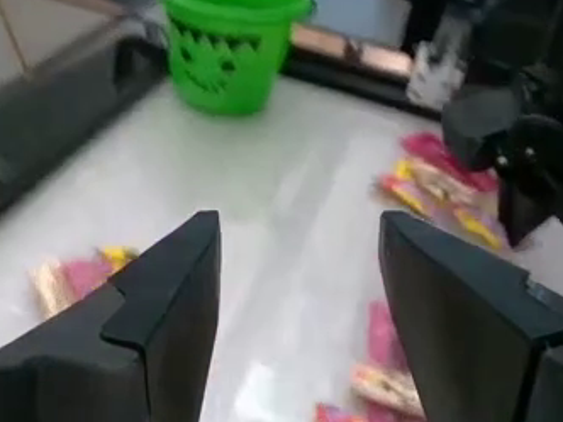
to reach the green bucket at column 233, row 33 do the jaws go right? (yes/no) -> no
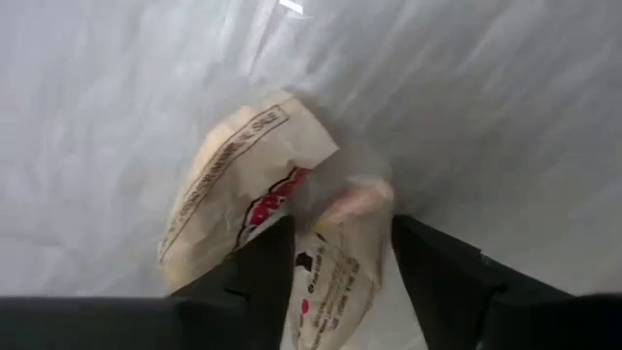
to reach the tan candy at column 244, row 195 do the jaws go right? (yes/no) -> no
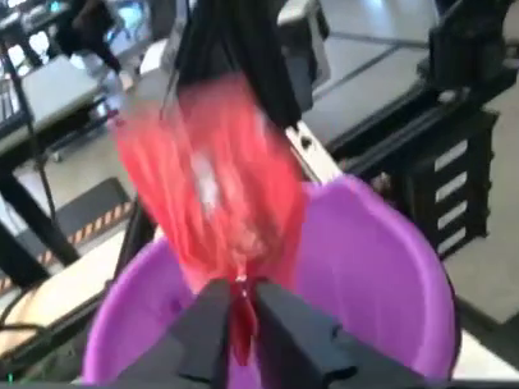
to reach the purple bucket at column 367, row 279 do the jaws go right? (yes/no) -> yes
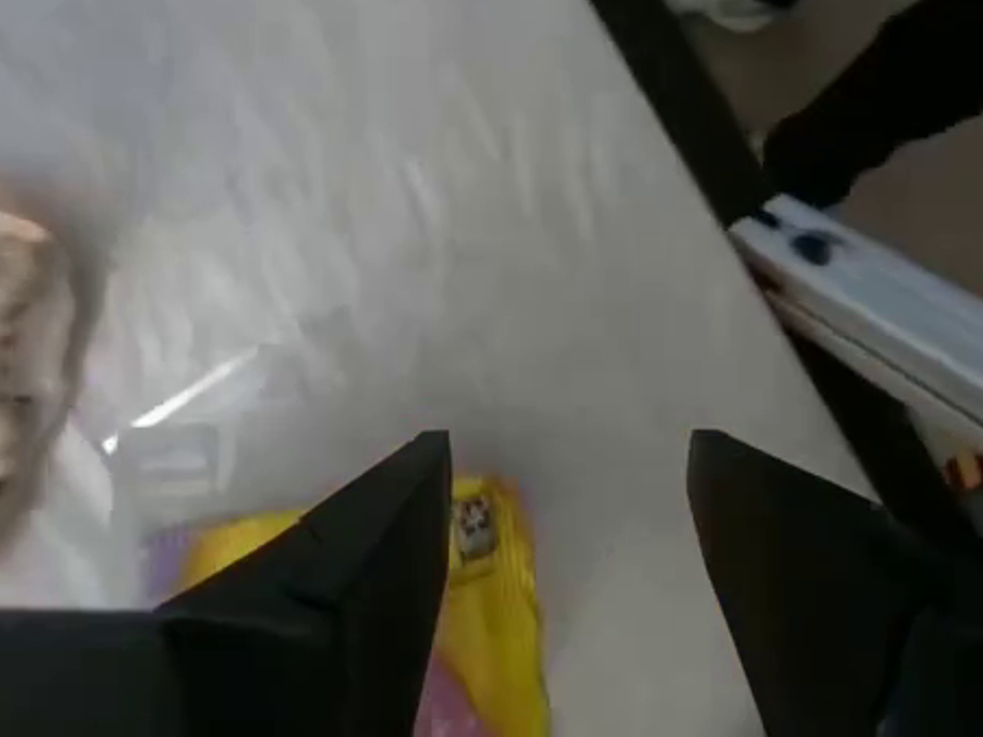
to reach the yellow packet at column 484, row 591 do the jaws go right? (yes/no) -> no
